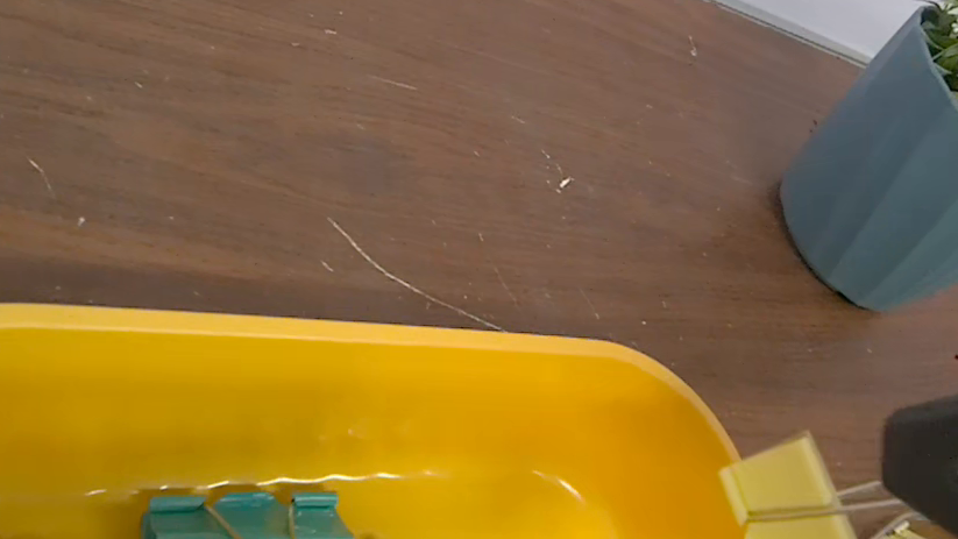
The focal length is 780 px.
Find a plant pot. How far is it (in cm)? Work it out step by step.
Position in the image: (906, 205)
Opposite edges: (845, 97), (955, 283)
Span in pixels = sqrt((955 - 845)^2 + (283 - 97)^2) = 216 px
Physical span ≈ 11.3 cm
Distance from the camera = focal length * physical span / span in pixels = 780 * 11.3 / 216 = 40.8 cm
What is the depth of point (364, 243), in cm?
30.5
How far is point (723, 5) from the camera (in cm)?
58.5
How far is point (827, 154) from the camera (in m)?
0.445
